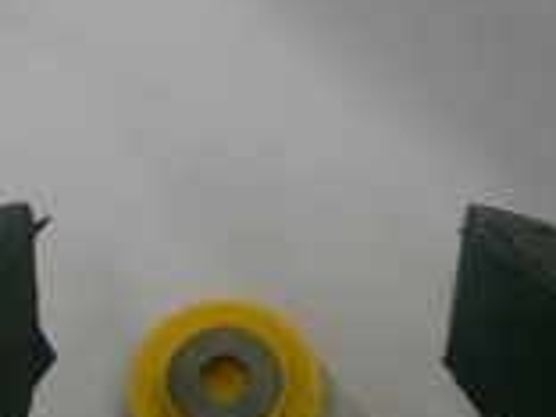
Find the distance between the surface at (83, 176) and the camera.

Estimated at 15.0 cm.

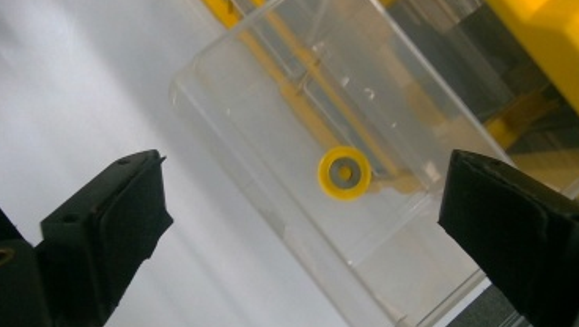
Find the distance between the surface at (553, 65) and the camera.

Estimated at 11.6 cm.

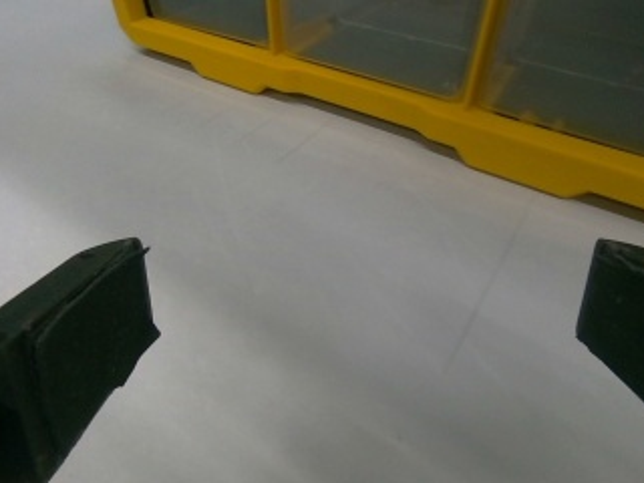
Find the distance between the surface at (109, 447) and the camera.

Estimated at 12.9 cm.

